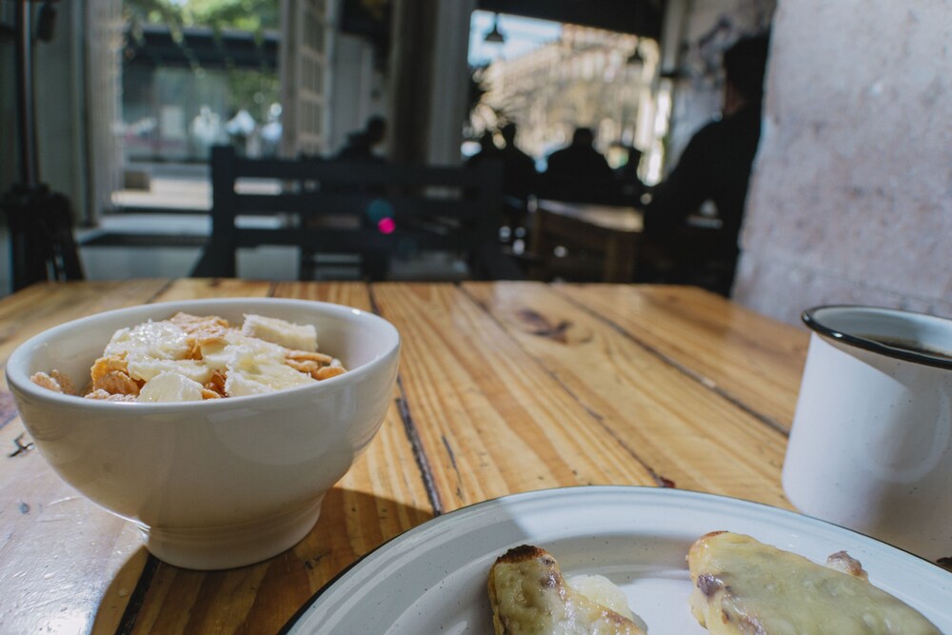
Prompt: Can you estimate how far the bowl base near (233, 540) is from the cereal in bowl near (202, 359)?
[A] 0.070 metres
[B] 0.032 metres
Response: A

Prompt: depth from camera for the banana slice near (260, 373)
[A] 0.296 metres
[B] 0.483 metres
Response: A

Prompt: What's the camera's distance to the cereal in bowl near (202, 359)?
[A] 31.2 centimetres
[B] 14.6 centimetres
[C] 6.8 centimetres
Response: A

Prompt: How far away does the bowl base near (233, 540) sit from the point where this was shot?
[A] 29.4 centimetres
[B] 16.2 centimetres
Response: A

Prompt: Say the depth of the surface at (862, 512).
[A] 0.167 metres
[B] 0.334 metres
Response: B

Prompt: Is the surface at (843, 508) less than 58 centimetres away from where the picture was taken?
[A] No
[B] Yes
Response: B

